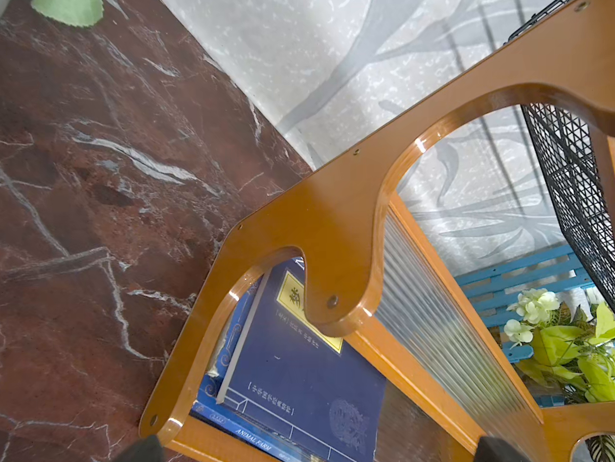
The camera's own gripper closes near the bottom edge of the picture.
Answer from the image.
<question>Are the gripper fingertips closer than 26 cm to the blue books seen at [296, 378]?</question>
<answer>Yes.</answer>
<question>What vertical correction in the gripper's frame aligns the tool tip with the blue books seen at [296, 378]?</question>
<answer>Down: 11.1 cm.</answer>
